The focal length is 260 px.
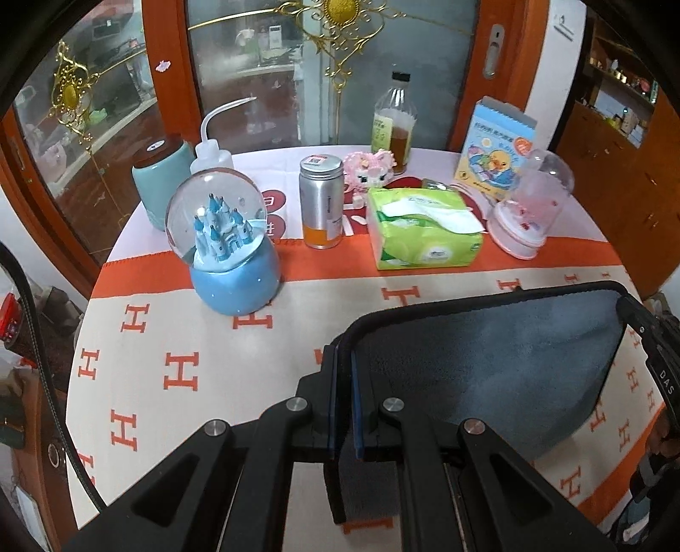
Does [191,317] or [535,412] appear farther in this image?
[191,317]

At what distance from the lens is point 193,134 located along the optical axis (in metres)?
0.441

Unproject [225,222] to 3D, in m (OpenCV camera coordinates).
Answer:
(-0.101, -0.059, 0.215)

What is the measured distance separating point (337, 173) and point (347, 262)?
0.112 m

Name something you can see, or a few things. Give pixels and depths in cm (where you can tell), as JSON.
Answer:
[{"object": "blue box", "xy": [495, 149], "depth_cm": 36.7}, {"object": "metal can", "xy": [321, 200], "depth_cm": 28.1}, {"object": "blue snow globe", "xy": [221, 238], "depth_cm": 21.8}, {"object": "dark grey towel", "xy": [489, 365]}, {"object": "green tissue pack", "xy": [421, 229], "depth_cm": 27.7}]

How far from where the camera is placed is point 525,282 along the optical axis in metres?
0.322

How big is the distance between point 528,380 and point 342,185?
28.5 centimetres

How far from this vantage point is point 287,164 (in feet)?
1.541

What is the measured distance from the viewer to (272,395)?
23.3 centimetres

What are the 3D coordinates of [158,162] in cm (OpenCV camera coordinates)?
(-24.6, -17.1, 26.5)

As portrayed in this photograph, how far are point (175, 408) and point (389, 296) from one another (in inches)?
10.69

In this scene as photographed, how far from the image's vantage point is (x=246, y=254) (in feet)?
0.765

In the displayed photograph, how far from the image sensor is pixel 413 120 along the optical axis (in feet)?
1.211

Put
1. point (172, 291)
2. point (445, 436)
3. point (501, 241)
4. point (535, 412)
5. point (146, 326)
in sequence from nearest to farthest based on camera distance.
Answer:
1. point (445, 436)
2. point (535, 412)
3. point (146, 326)
4. point (172, 291)
5. point (501, 241)

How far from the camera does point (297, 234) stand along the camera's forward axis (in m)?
0.354

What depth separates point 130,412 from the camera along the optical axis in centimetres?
20.1

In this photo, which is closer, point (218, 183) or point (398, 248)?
point (218, 183)

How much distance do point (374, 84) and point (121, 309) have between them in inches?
24.92
